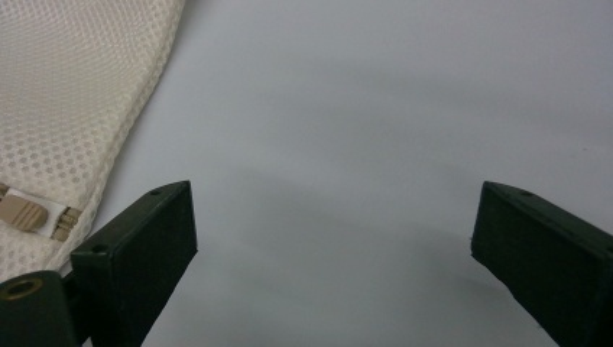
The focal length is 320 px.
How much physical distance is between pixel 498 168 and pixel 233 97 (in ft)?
0.379

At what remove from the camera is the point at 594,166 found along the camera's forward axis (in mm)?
120

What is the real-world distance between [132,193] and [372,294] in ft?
0.335

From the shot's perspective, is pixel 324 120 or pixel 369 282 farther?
pixel 324 120

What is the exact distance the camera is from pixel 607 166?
120 mm

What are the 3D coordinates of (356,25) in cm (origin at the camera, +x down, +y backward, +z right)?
(-7.5, -15.9, 2.6)

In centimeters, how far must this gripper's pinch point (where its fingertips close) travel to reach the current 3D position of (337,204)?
1.0

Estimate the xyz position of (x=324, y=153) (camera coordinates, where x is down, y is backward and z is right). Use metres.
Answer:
(-0.008, -0.130, 0.008)

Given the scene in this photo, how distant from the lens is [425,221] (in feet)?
0.379

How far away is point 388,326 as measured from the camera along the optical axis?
102 millimetres

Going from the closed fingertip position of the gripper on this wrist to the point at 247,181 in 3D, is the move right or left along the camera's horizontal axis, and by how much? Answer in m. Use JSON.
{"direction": "left", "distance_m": 0.032}

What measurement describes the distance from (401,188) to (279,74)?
7.7 centimetres

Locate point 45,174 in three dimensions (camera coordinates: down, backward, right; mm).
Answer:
(0, -125, -104)

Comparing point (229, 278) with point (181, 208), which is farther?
point (229, 278)

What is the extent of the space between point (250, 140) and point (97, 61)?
0.091 meters

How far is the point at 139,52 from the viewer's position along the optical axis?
0.502ft

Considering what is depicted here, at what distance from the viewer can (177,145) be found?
13.6 centimetres

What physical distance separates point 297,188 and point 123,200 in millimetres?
71

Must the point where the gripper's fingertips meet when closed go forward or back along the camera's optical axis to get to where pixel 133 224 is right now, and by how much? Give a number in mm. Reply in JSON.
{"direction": "back", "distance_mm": 46}

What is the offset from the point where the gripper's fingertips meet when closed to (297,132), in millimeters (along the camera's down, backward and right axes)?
(-24, -22, -13)

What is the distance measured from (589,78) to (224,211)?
0.167m

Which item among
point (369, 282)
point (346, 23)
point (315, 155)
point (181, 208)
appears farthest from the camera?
point (346, 23)

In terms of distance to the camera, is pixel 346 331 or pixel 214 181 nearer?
pixel 346 331

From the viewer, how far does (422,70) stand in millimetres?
144

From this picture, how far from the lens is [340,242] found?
115mm

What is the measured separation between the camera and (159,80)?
0.498ft

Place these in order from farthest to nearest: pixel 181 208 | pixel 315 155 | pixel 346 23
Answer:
pixel 346 23
pixel 315 155
pixel 181 208
